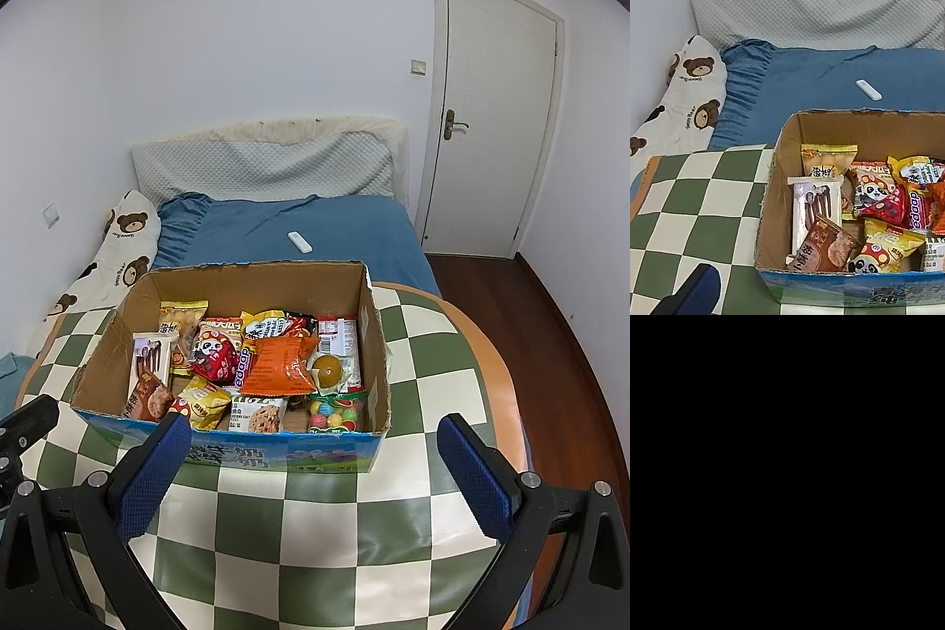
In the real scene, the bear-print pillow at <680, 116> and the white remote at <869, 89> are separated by 81.2 cm, point to point.
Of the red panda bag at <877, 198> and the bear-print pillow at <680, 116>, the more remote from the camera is the bear-print pillow.
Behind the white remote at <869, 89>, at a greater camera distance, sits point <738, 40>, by 35.2 cm.
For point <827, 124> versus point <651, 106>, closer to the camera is point <827, 124>.
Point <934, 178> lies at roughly 35.3 cm from the camera.
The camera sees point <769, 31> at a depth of 148.3 cm.
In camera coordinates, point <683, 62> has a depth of 126.0 cm.
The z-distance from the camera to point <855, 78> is 124.7 cm.
